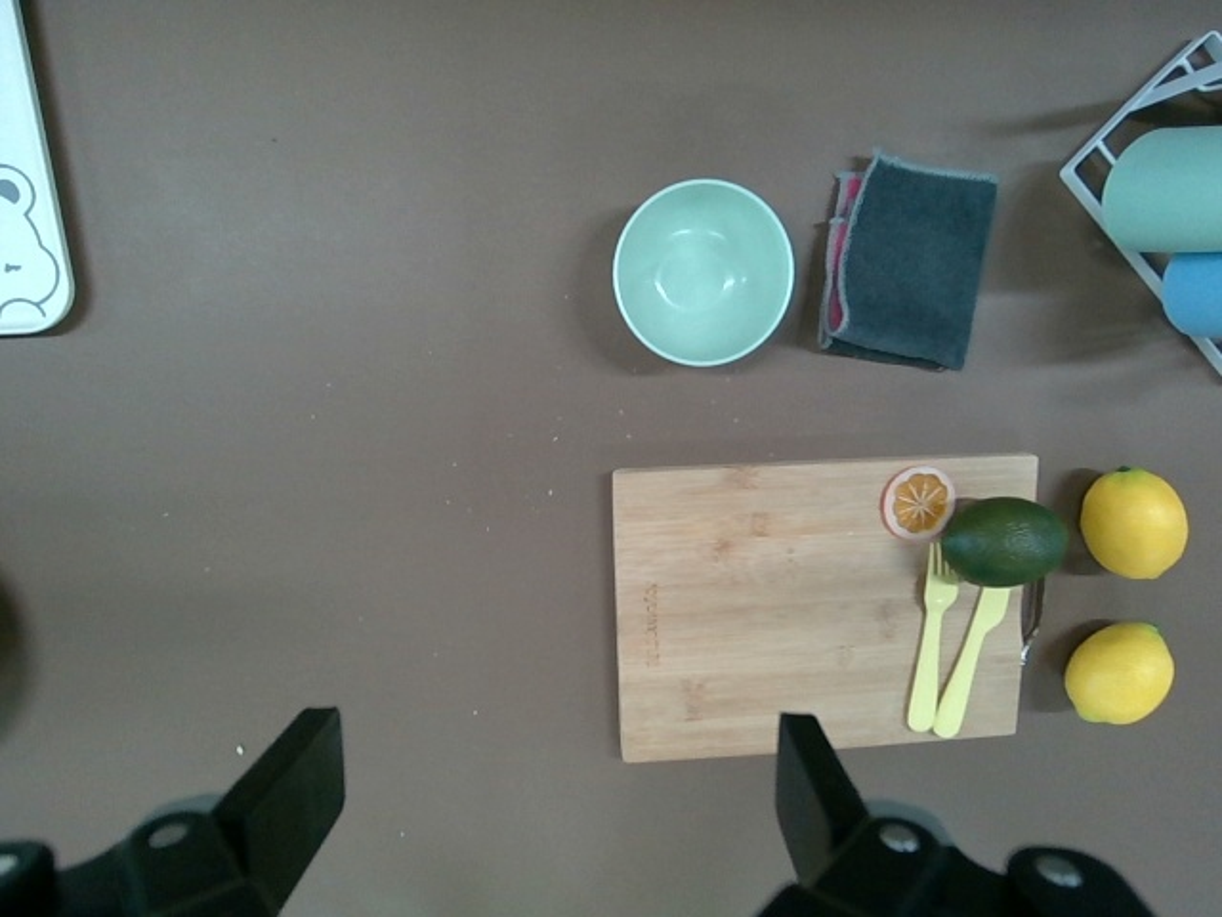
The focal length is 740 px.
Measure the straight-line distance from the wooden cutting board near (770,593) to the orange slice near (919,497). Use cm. It's about 13.4cm.
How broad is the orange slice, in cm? 5.5cm or so.
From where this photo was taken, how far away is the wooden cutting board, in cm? Depth: 56.9cm.
